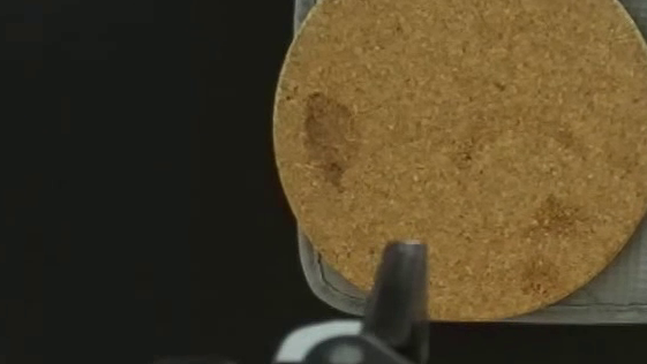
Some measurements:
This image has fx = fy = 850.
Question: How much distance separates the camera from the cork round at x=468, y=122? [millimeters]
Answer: 383

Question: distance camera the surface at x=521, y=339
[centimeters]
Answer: 39.7

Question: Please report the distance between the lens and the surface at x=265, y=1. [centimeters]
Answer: 41.8

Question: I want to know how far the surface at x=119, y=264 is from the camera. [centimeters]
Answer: 43.7

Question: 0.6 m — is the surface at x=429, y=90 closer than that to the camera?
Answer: yes

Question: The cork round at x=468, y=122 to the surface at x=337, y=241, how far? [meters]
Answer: 0.082

